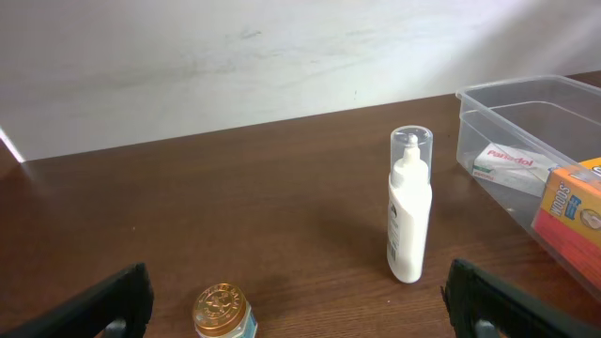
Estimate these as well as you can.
How far are the fingers' ends from the small carton at (508, 165)? Answer in centimetres. Leave out the unit.
31.2
How far ahead of the fingertips, in the direction they point, is the jar? Answer in centimetres. Leave out the unit.
8.2
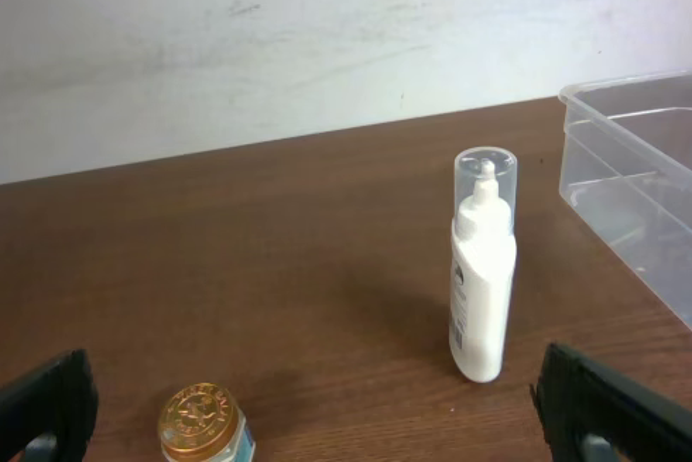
How far are the fingers' ends from the container at (665, 167)? Answer in centimetres. Leave out the unit.
28.0
How far ahead of the fingertips, in the direction they point, is the jar? Answer in centimetres. Leave out the unit.
7.7
